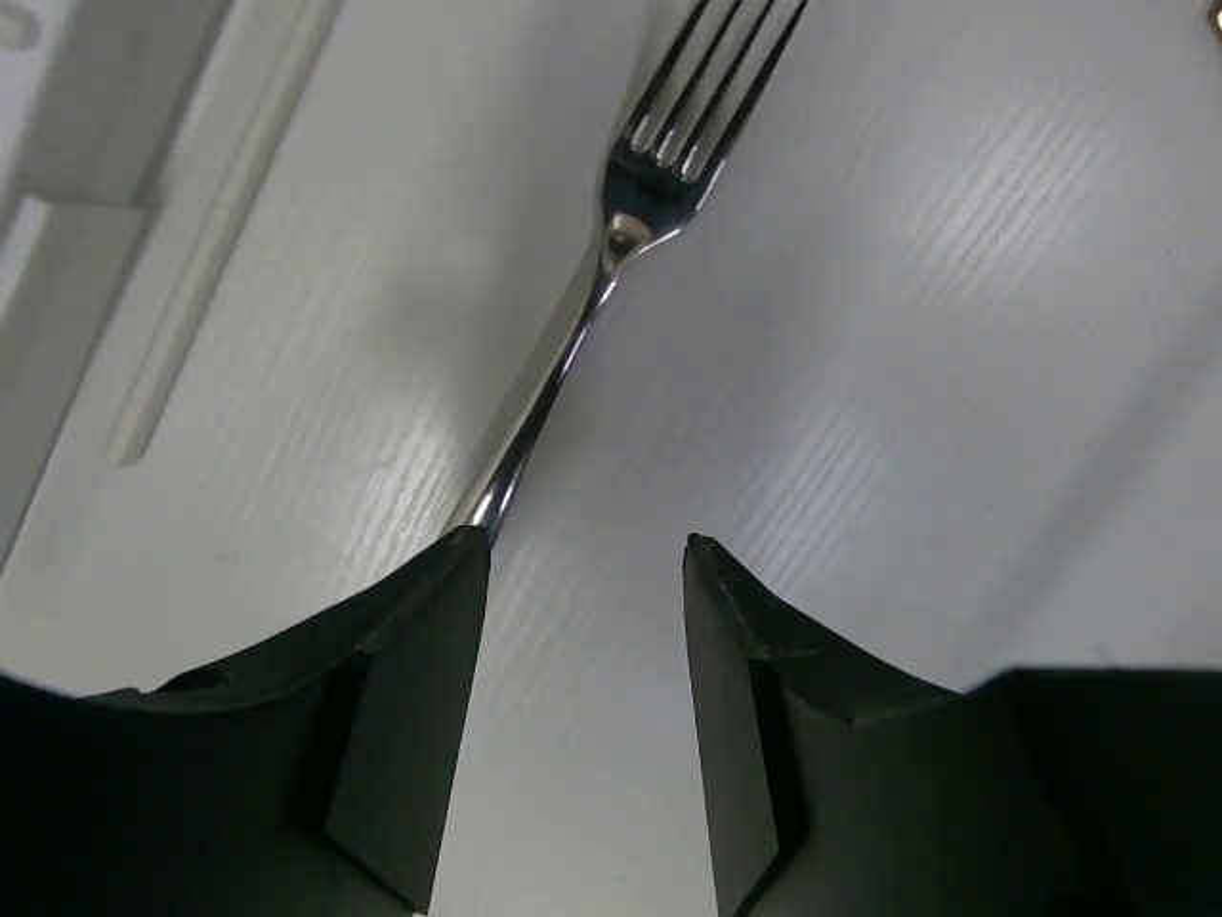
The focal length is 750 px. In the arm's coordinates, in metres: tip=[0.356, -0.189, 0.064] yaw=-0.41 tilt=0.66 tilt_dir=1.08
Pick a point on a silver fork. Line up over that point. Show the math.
Silver fork: pixel (655, 182)
Where the gripper would land: (577, 482)
Error right in the image ≈ 0.020 m
Error up in the image ≈ 0.076 m
Image right, in the arm's axes = (cos(yaw), sin(yaw)) = (cos(-0.41), sin(-0.41)) = (0.917, -0.399)
Image up, in the arm's axes = (-sin(yaw), cos(yaw)) = (0.399, 0.917)
Move = error right × image right + error up × image up = 0.020 × (0.917, -0.399) + 0.076 × (0.399, 0.917) = (0.049, 0.062) m
New position = tip + move = (0.356, -0.189) + (0.049, 0.062) = (0.405, -0.127) m
Length of the move = √(0.049² + 0.062²) = 0.079 m
Already lined up (within 0.02 m)? 0.079 ≥ 0.02, so no
